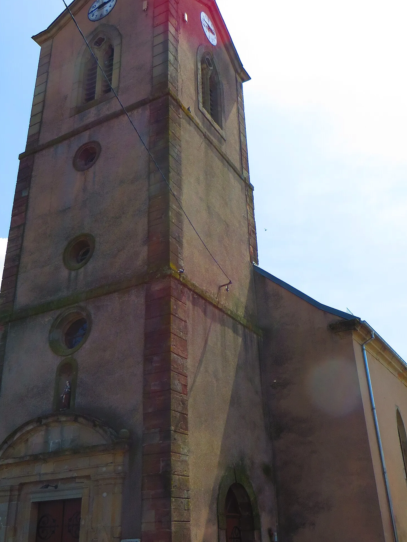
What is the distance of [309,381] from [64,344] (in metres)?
5.71

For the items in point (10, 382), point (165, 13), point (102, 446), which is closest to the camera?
point (102, 446)

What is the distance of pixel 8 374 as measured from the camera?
12504 millimetres

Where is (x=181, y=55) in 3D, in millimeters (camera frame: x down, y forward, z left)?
(-5708, 14845, 581)

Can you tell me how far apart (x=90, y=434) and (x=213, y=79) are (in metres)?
11.1

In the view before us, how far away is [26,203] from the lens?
48.1ft

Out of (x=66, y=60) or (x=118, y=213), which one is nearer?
(x=118, y=213)

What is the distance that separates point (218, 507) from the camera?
10.8 metres

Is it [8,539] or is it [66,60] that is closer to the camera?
[8,539]

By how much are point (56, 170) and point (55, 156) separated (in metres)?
0.49

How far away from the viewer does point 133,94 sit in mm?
14009

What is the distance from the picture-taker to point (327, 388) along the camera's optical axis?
13327 millimetres

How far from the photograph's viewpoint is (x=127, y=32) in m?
15.3

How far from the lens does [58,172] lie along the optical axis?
14.5 metres

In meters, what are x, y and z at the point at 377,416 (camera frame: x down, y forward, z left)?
(3.46, 13.77, -4.15)

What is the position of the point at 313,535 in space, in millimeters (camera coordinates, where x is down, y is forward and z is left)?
(5610, 12410, -2344)

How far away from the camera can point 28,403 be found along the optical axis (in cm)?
1188

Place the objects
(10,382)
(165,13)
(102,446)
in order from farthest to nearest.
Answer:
(165,13)
(10,382)
(102,446)

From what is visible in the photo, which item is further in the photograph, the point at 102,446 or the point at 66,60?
the point at 66,60

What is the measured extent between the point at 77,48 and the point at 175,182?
22.2 ft

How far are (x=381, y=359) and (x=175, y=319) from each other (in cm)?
751

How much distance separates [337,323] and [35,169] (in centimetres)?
873

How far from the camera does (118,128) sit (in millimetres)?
13732
